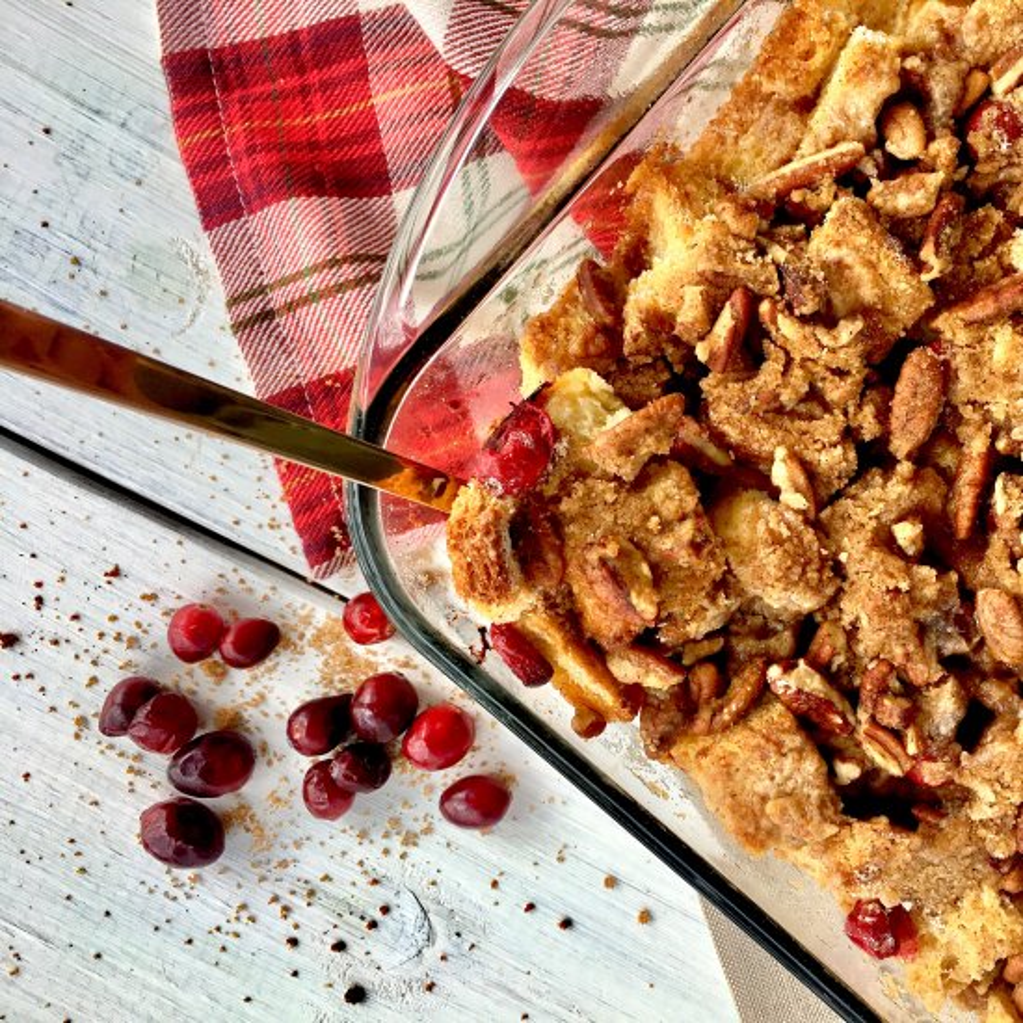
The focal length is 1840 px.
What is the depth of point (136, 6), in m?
0.50
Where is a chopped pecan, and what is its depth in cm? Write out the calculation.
Position in the image: (808, 172)
Endpoints: (750, 194), (863, 149)
Size in pixels = √((863 − 750)² + (194 − 149)²) = 122 px
True size ≈ 2.7 cm
Distance = focal length × true size / size in pixels = 1840 × 2.7 / 122 = 40.7 cm
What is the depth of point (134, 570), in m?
0.53
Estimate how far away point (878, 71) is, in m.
0.40
